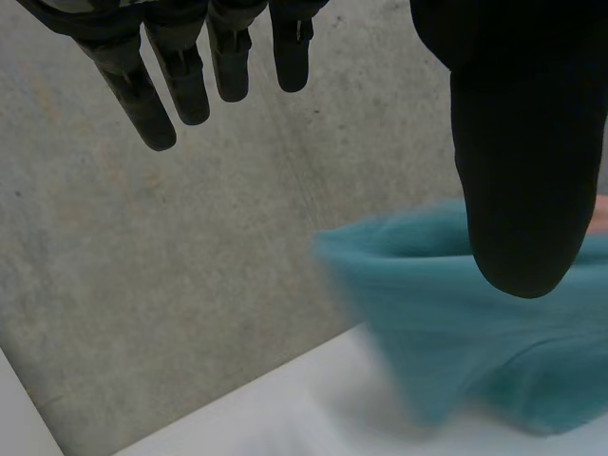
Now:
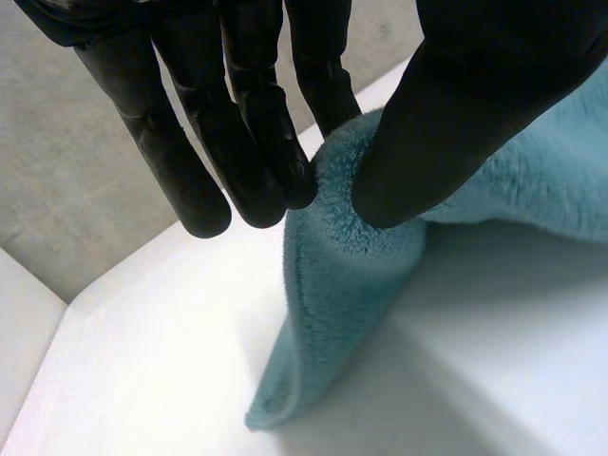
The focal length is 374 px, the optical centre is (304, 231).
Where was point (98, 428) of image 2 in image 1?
out of view
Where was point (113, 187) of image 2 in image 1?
[158, 364]
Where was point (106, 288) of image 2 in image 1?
out of view
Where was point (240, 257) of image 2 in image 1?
out of view
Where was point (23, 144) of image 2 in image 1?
[93, 318]
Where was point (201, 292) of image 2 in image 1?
out of view
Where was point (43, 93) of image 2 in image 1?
[124, 277]
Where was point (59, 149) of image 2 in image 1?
[122, 325]
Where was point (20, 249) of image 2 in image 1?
[55, 413]
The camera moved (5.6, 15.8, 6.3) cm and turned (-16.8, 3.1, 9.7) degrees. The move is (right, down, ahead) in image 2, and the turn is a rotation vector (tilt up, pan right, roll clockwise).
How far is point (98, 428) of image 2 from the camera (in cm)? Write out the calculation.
In image 1: out of view, so can't triangulate
Depth by eye ≈ 31.9 cm
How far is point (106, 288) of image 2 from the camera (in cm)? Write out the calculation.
In image 1: out of view, so can't triangulate
Depth by eye ≈ 59.8 cm
